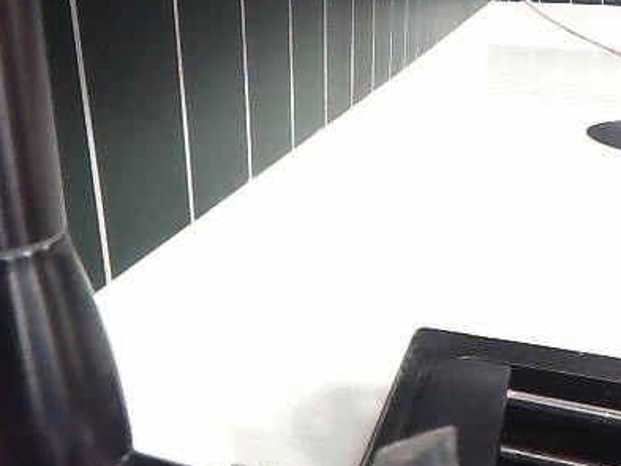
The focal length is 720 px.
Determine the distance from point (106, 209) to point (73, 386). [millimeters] 175 millimetres
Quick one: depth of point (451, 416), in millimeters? 311 millimetres
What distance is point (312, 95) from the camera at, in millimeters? 551 millimetres
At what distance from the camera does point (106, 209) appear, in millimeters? 313 millimetres
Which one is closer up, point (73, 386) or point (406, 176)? Point (73, 386)
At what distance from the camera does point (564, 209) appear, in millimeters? 571 millimetres
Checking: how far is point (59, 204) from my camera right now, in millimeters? 144 millimetres
